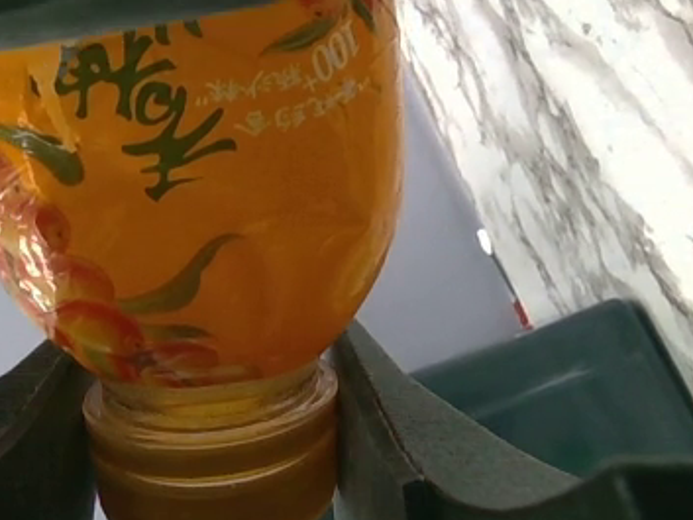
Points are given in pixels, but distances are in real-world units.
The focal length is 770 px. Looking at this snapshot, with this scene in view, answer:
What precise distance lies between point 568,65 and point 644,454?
24.3cm

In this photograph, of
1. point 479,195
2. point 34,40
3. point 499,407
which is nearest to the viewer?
point 34,40

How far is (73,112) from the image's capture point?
8.5 centimetres

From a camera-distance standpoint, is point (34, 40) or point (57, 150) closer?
point (34, 40)

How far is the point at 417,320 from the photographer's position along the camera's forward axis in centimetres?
74.4

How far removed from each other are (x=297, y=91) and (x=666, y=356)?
477 millimetres

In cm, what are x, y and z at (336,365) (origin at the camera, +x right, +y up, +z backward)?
(-0.2, -1.7, -12.7)

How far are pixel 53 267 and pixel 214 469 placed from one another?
3.6cm

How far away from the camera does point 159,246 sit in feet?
0.299

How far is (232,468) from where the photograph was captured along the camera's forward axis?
10.7 centimetres

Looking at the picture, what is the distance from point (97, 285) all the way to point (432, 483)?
0.046 meters

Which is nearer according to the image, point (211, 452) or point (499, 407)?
point (211, 452)

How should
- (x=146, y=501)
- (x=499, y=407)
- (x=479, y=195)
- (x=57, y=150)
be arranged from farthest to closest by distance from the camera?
1. (x=479, y=195)
2. (x=499, y=407)
3. (x=146, y=501)
4. (x=57, y=150)

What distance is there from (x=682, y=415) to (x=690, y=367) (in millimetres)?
30

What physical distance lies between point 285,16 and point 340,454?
2.68 inches

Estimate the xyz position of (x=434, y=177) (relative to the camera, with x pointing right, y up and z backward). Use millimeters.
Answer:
(84, 81, -766)

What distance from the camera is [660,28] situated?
0.401 m

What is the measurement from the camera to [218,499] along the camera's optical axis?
0.354ft

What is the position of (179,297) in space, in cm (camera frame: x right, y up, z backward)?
(-2.1, -0.5, -9.4)

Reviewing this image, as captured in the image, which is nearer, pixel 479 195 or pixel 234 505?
pixel 234 505

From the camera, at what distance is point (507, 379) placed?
0.489m

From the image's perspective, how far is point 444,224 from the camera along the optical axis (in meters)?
0.760

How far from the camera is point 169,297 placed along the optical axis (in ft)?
0.308
